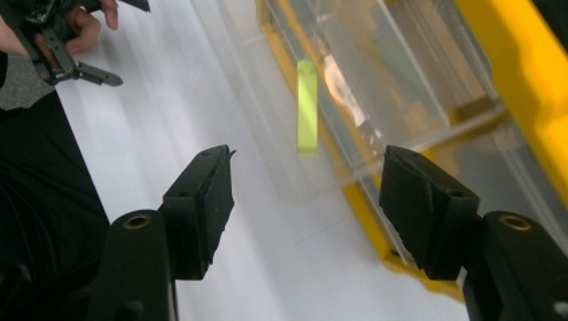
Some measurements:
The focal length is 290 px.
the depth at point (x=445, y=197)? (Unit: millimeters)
approx. 72 mm
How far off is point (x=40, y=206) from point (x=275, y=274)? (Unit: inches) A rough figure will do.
approx. 14 in
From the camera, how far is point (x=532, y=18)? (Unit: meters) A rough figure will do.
approx. 0.12 m
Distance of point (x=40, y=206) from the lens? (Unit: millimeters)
approx. 416 mm
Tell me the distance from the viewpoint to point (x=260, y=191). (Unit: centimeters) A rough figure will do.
approx. 41 cm
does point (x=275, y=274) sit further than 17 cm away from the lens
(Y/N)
Y
